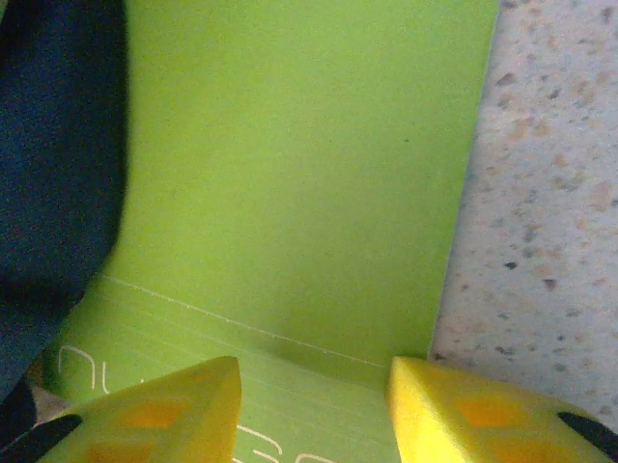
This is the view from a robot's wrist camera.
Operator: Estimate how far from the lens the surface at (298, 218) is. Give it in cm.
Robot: The camera is 10.1 cm from the surface at (298, 218).
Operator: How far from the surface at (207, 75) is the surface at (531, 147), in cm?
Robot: About 8.5 cm.
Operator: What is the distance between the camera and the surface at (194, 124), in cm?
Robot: Approximately 11.0 cm.
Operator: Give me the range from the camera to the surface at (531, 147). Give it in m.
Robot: It's about 0.079 m away.
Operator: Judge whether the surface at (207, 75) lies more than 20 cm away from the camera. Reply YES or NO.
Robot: NO
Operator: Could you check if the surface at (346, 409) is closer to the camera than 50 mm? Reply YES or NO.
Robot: NO
